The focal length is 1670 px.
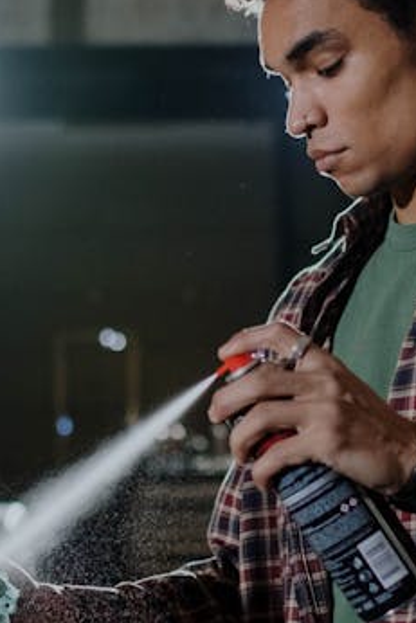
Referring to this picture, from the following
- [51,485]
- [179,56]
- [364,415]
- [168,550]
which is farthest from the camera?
[51,485]

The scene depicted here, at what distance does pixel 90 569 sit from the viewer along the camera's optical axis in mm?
11062

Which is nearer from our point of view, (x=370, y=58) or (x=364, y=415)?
(x=364, y=415)

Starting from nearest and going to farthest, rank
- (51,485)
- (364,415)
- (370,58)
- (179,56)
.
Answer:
(364,415) < (370,58) < (179,56) < (51,485)

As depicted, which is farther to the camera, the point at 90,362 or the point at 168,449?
the point at 90,362

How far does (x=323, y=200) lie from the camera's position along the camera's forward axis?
676 inches

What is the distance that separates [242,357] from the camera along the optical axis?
5.31 ft

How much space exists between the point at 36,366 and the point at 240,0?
20004 millimetres

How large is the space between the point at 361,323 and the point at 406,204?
0.50 ft

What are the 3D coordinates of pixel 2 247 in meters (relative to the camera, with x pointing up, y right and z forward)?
(0.85, -2.75, 22.36)

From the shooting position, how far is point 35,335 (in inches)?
870

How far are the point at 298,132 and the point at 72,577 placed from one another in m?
8.01

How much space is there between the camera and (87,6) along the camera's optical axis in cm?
1544

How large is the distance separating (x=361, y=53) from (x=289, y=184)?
13.4 metres

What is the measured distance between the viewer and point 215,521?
6.85ft

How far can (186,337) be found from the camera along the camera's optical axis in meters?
21.6

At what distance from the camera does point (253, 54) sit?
13264 mm

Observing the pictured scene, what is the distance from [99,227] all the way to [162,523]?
36.0 ft

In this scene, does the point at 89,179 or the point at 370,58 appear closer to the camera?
the point at 370,58

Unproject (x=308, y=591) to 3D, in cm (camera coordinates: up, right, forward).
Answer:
(-32, 11, 189)

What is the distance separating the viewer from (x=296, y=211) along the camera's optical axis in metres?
17.0

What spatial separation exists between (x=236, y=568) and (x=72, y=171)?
1999 centimetres

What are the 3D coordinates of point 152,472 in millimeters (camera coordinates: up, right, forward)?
(-1169, -405, 12083)
